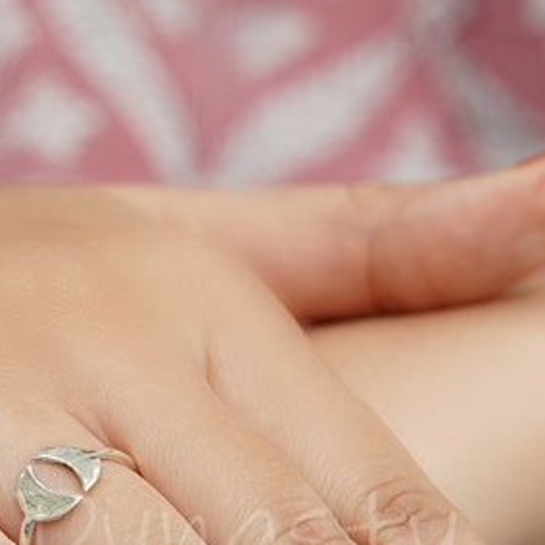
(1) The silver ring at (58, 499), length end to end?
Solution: Looks like 1.8 centimeters.
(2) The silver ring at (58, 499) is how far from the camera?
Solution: Maybe 41.2 centimeters.
